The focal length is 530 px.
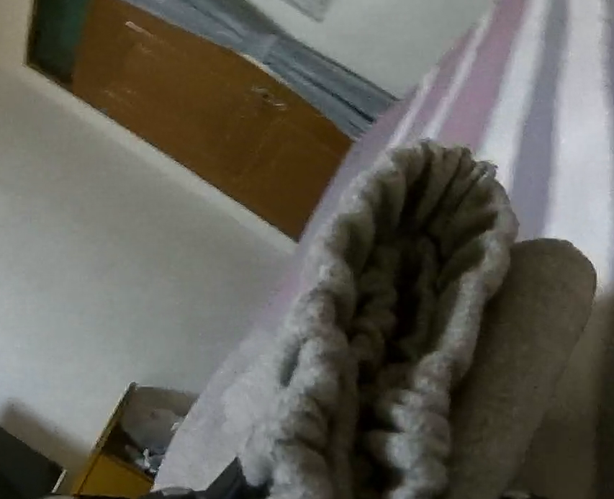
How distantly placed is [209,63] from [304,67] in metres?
0.458

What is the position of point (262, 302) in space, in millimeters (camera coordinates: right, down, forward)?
(-210, 248, 2484)

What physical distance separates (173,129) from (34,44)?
92.4cm

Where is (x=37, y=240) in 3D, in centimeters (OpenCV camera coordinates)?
(-120.6, -7.9, 216.2)

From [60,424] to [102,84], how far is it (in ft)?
5.015

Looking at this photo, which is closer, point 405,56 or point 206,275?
point 405,56

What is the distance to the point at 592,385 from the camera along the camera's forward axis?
0.606ft

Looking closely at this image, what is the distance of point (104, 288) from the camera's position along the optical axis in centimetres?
220.8

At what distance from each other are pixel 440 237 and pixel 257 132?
2.142 m

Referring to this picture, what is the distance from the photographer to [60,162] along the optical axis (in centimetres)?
235.1

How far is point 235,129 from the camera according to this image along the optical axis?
2217 mm

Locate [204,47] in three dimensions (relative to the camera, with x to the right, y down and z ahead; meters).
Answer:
(-0.412, -0.816, 1.986)

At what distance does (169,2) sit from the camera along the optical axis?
5.773ft

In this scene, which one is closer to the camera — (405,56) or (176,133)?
(405,56)

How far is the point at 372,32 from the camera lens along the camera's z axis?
174.9 cm

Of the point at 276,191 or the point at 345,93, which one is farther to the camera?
the point at 276,191

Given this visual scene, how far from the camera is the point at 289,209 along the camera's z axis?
242.0 centimetres

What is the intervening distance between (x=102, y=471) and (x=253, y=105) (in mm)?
1501

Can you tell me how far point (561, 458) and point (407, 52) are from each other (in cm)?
176.8

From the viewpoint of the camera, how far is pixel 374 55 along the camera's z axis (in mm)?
1806

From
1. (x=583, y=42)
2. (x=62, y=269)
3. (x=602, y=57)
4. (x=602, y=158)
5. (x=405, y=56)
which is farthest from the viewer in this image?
(x=62, y=269)

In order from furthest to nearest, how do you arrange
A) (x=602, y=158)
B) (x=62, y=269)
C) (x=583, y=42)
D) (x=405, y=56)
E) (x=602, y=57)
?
(x=62, y=269), (x=405, y=56), (x=583, y=42), (x=602, y=57), (x=602, y=158)

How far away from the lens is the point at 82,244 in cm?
224.1
